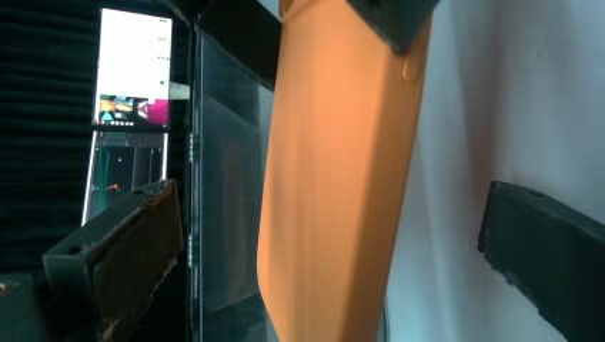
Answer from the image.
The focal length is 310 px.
The estimated depth of point (140, 235) from the camera is 81 mm.
The range from the camera to point (430, 312) is 146 mm.
Point (267, 73) is at a depth of 113 mm.
